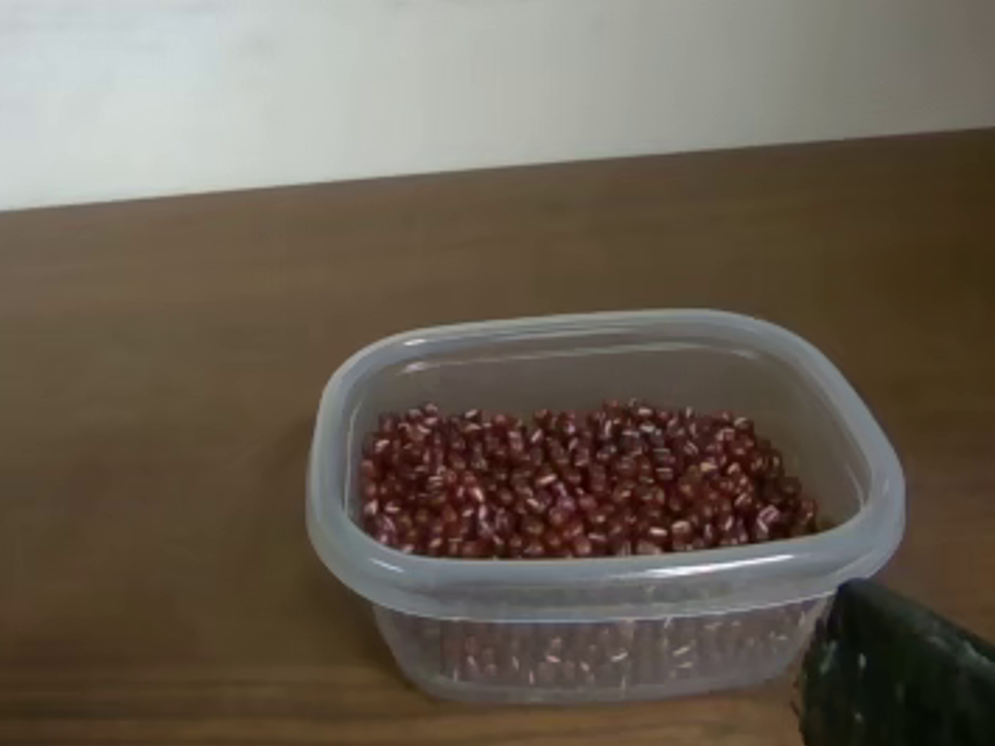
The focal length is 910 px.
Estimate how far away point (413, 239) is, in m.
0.542
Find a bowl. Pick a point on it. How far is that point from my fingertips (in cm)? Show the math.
Where the fingertips would meet: at (385, 619), depth ~ 9.5 cm
Bowl: at (634, 626), depth ~ 23.5 cm
Ahead = object depth - fingertip depth = 23.5 - 9.5 = 14.0 cm
Right of the fingertips ~ 6.4 cm
Down from the fingertips ~ 5.4 cm
Distance = sqrt(ahead**2 + right**2 + down**2) = sqrt(14.0**2 + 6.4**2 + 5.4**2) = 16.3 cm
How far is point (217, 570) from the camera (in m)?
0.331
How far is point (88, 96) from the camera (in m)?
0.597
